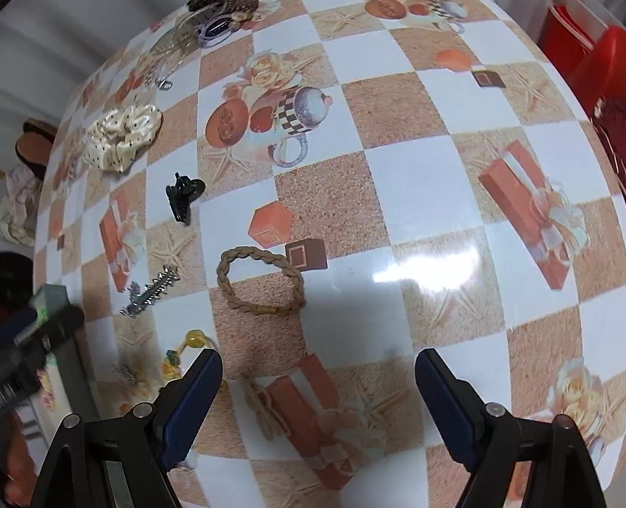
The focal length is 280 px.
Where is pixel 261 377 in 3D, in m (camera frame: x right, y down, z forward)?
(-0.035, 0.083, 0.172)

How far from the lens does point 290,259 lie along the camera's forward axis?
0.588 ft

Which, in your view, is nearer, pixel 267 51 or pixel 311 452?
pixel 311 452

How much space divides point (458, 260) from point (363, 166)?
0.085 meters

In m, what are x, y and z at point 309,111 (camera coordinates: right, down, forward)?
(-0.003, -0.109, 0.193)

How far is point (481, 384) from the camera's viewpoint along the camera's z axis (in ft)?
0.446

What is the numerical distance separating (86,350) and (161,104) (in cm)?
29.2

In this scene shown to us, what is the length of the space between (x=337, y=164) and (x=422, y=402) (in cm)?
16.3

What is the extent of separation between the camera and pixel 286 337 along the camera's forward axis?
0.564 feet

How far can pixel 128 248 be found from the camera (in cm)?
22.2

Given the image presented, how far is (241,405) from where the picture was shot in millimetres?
173

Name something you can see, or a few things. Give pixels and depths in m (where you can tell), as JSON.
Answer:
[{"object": "red stool", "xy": [605, 61]}, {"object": "tan braided bracelet", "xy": [259, 283]}, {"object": "silver hair clip", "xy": [151, 292], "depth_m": 0.206}, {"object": "yellow bracelet", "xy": [185, 353]}]

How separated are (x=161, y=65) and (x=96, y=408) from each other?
43.7 centimetres

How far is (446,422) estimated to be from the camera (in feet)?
0.232

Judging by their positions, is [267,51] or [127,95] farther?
[127,95]

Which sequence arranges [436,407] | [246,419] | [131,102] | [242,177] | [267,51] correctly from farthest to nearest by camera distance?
[131,102] → [267,51] → [242,177] → [246,419] → [436,407]

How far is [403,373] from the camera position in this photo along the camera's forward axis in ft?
0.495

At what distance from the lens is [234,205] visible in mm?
196
